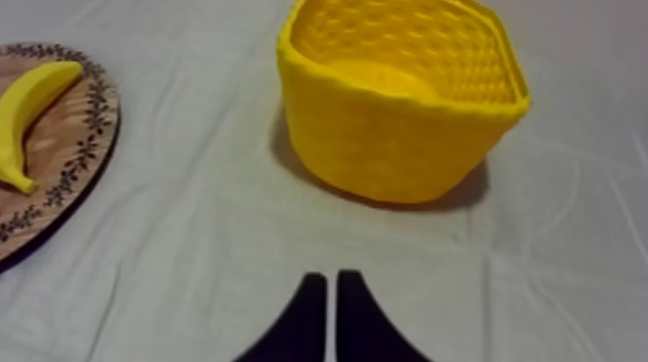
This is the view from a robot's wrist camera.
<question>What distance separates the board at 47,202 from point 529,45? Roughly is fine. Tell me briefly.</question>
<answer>Straight-line distance, the board at 47,202 to point 529,45: 24 in.</answer>
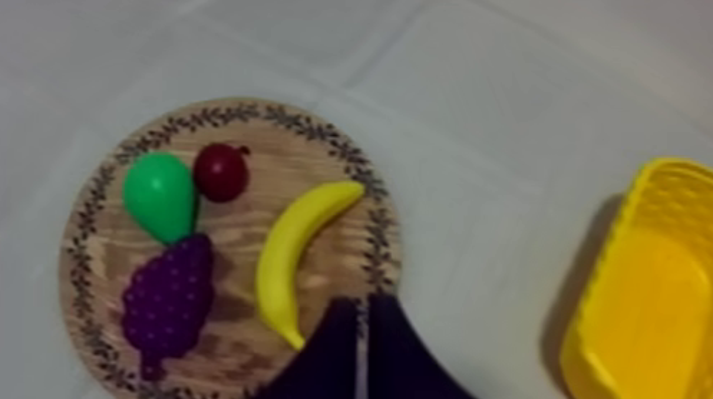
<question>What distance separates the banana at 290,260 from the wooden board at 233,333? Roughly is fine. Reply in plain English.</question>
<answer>Straight-line distance, the banana at 290,260 to the wooden board at 233,333: 3 in.</answer>
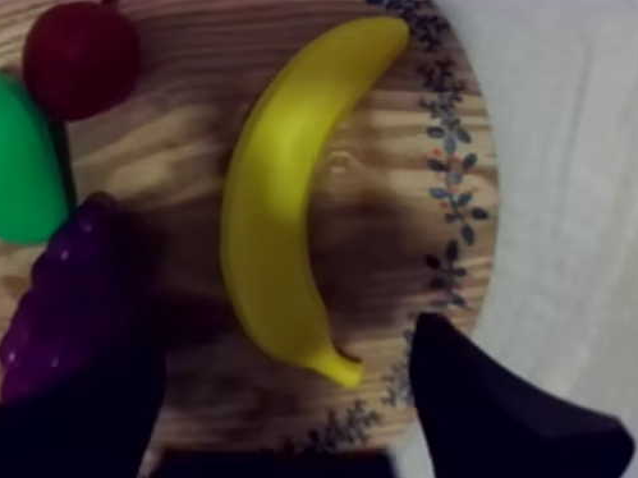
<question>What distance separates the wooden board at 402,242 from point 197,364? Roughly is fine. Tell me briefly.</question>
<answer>Straight-line distance, the wooden board at 402,242 to point 197,364: 4 in.</answer>
